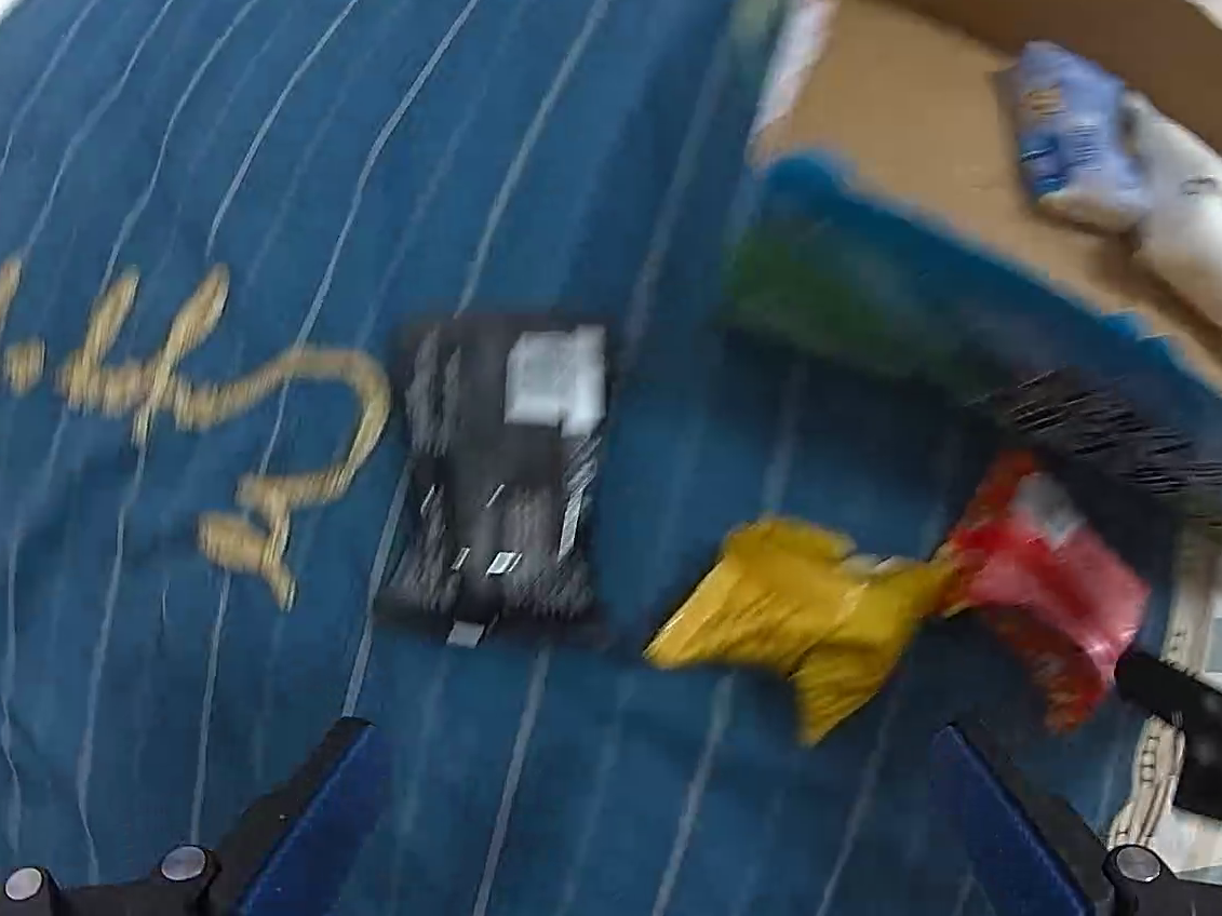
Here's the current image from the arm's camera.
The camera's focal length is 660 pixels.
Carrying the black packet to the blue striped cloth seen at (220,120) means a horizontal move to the left in the frame.
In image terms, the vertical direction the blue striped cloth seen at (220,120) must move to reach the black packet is down.
